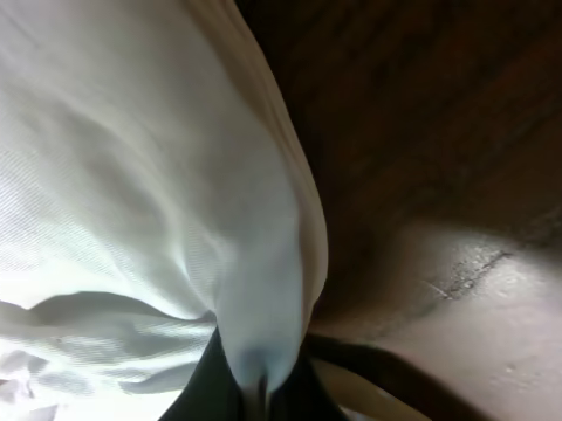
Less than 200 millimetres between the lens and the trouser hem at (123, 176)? yep
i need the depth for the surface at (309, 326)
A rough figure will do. 93 millimetres
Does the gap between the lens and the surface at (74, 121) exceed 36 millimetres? yep
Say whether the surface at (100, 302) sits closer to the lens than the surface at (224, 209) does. nope
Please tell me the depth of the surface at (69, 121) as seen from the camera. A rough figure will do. 74 millimetres
